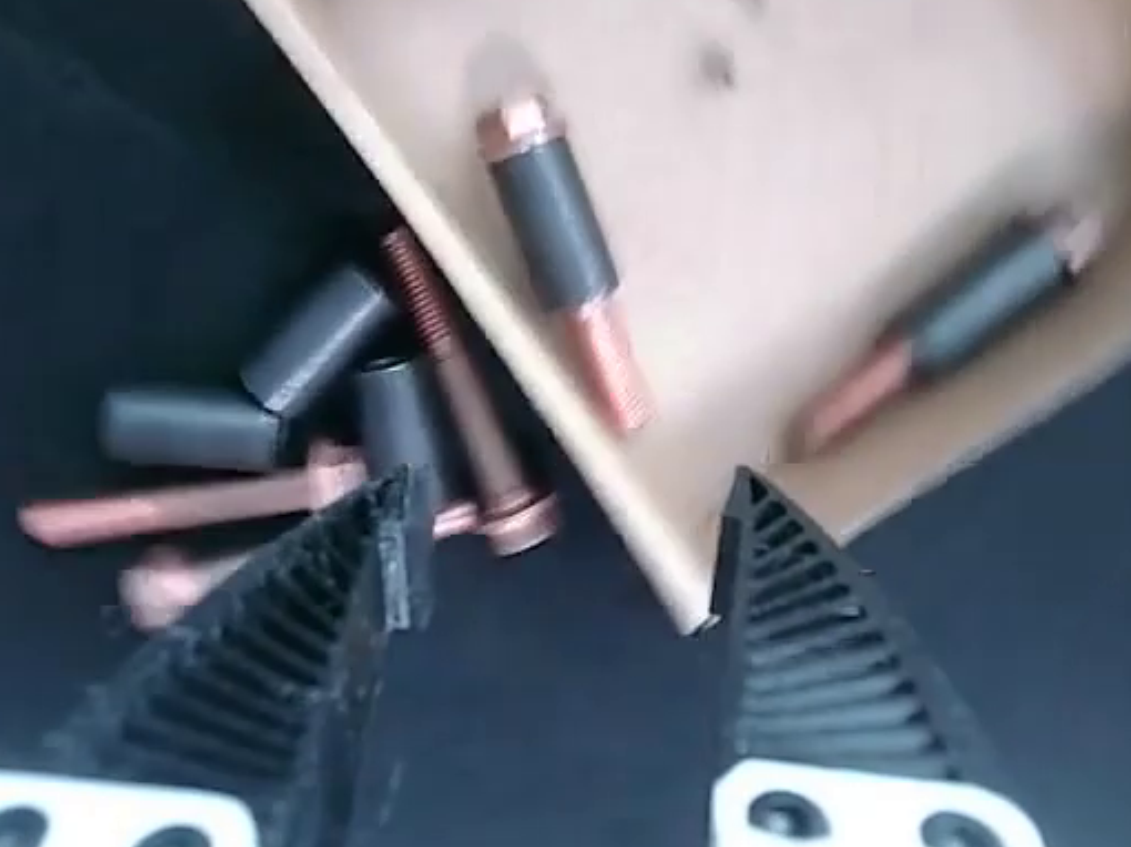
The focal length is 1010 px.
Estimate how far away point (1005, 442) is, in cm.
24.3
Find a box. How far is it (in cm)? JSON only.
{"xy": [945, 14], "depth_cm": 22.6}
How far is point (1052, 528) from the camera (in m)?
0.247
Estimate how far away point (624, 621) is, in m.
0.248
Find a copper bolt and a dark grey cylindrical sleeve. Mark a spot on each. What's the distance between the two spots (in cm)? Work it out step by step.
Copper bolt: at (517, 513), depth: about 23.5 cm
Dark grey cylindrical sleeve: at (542, 189), depth: about 21.5 cm
Gap in the image plane: about 7.3 cm
Depth gap = 23.5 - 21.5 = 2.0 cm
Distance = sqrt(gap in the image plane^2 + depth gap^2) = sqrt(7.3^2 + 2.0^2) = 7.6 cm
